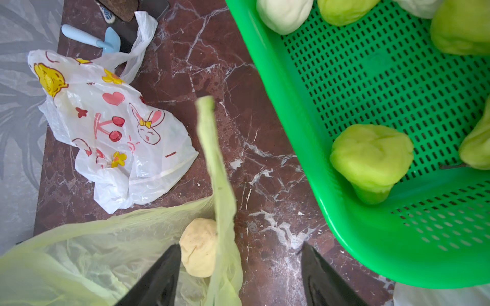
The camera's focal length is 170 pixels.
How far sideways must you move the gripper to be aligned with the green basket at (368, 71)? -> Probably 16.4 cm right.
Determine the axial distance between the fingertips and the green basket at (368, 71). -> Looks like 18.1 cm.
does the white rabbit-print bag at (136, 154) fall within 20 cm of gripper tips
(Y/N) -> N.
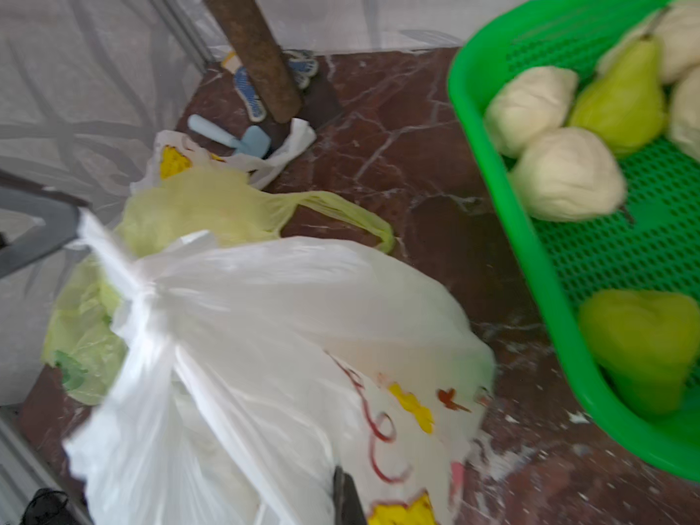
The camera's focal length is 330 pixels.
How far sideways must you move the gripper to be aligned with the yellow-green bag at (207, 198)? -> Probably 13.8 cm left.
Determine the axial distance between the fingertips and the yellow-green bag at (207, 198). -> Looks like 31.2 cm.
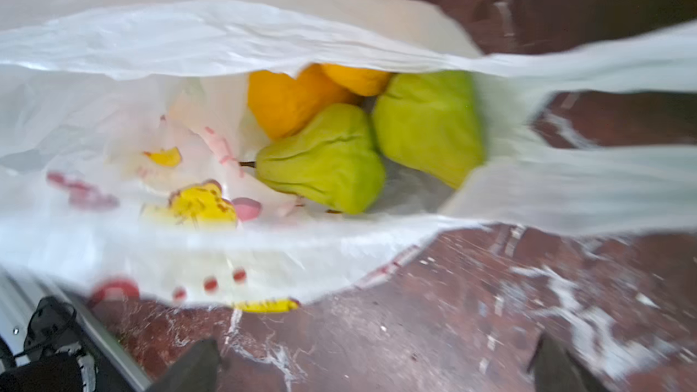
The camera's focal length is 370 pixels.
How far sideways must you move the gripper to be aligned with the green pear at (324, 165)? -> Probably 3.0 cm left.
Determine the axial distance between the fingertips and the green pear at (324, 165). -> Looks like 12.8 cm.
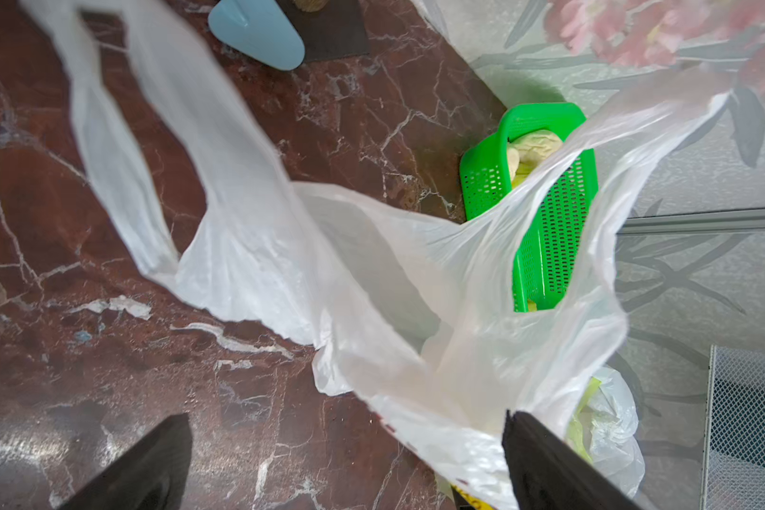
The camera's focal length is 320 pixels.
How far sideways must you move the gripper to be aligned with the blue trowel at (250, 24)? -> Probably 9.8 cm left.
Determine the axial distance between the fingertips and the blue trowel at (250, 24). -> Looks like 32.1 cm.
